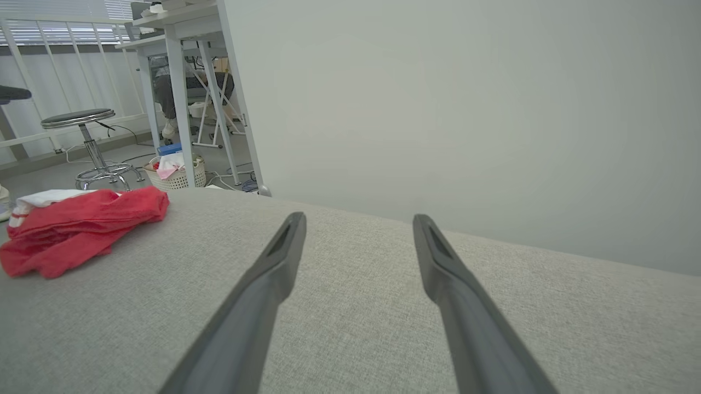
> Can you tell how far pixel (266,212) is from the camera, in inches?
16.1 inches
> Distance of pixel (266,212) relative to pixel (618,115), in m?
0.550 metres
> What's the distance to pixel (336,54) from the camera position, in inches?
21.4 inches
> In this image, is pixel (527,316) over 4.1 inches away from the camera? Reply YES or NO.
YES
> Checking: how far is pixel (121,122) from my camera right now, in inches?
100.7 inches
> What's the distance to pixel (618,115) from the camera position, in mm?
387 millimetres
